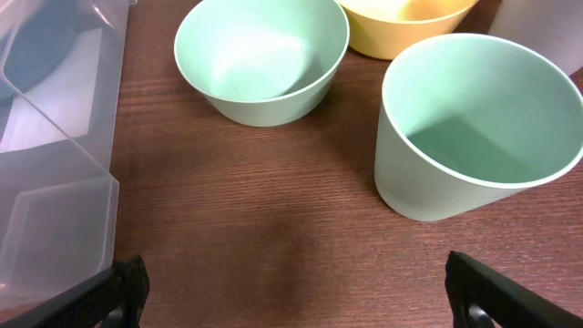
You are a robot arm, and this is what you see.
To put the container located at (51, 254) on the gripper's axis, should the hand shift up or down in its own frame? down
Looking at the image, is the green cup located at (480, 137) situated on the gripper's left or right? right
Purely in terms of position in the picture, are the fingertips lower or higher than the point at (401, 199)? lower
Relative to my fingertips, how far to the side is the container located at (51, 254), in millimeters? left 127
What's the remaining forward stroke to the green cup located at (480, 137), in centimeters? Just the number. 8.6
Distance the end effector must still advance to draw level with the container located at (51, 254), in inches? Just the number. 1.9
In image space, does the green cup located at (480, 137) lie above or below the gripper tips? above
